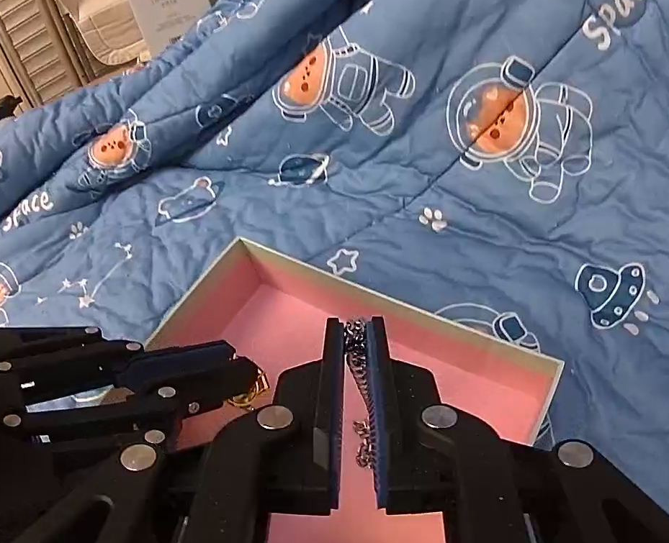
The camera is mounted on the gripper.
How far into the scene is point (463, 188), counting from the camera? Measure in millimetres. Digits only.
298

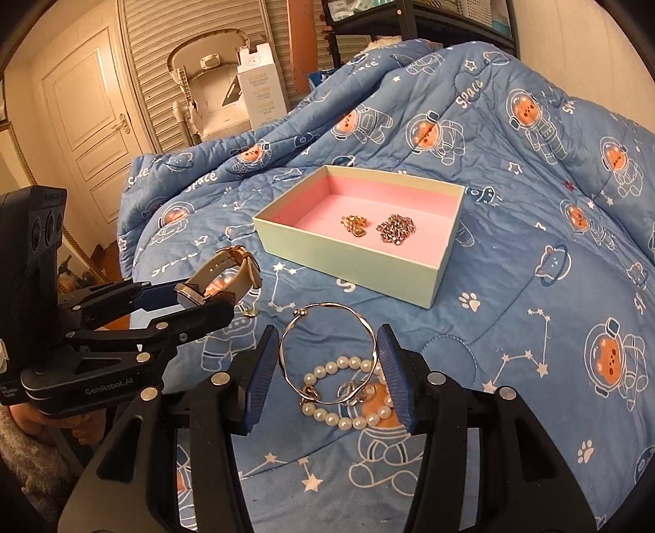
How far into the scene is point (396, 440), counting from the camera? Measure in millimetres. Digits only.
134

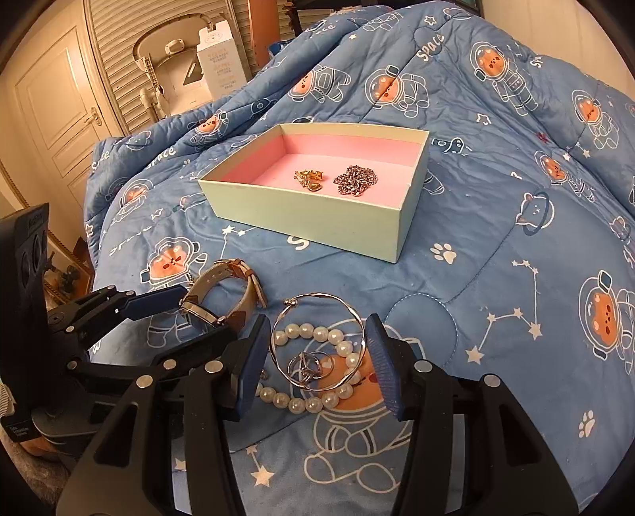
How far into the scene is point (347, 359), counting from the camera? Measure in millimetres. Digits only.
135

